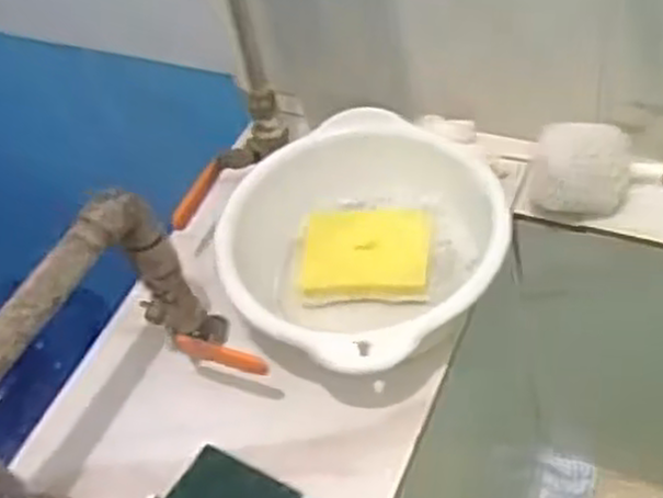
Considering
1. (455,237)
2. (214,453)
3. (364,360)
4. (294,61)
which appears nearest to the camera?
(364,360)

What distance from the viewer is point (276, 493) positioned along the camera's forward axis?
567 millimetres

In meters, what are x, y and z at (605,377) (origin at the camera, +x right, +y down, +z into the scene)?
(0.229, 0.108, 0.664)

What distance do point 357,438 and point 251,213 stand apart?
0.605ft

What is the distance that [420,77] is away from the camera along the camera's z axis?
2.331ft

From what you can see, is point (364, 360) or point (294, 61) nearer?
point (364, 360)

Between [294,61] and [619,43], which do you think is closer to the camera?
[619,43]

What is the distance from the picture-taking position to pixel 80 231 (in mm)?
527

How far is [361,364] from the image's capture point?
0.526 meters

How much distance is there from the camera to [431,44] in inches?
27.09

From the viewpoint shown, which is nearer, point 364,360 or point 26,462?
point 364,360

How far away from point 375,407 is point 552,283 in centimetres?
18.9

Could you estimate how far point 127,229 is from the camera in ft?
1.784

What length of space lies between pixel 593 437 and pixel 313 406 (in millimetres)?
239

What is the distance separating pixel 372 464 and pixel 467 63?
0.336 metres

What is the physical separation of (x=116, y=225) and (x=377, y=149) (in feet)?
0.715

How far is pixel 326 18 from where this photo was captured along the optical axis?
2.229 feet

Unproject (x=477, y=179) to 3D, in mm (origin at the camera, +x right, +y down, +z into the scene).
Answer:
(106, -50, 598)

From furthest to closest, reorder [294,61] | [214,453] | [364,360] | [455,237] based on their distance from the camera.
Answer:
[294,61] → [455,237] → [214,453] → [364,360]

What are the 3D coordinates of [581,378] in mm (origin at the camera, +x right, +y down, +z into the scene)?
(210, 110, 672)

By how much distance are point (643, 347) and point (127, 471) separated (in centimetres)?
40.4

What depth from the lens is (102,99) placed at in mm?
1445

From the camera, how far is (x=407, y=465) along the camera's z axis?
56.7cm
